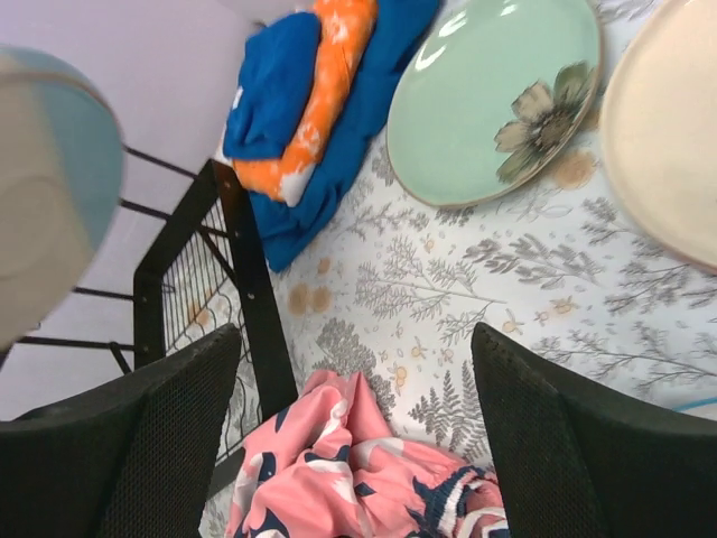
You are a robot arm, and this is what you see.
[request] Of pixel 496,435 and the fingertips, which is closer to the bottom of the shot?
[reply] Pixel 496,435 is closer to the bottom edge than the fingertips.
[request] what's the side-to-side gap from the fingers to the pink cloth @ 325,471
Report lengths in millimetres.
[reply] Roughly 24 millimetres to the left for the pink cloth @ 325,471.
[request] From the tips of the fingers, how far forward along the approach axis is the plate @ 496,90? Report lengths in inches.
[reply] 11 inches.
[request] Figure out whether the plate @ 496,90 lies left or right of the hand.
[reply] right
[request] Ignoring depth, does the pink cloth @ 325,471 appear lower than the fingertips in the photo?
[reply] Yes.
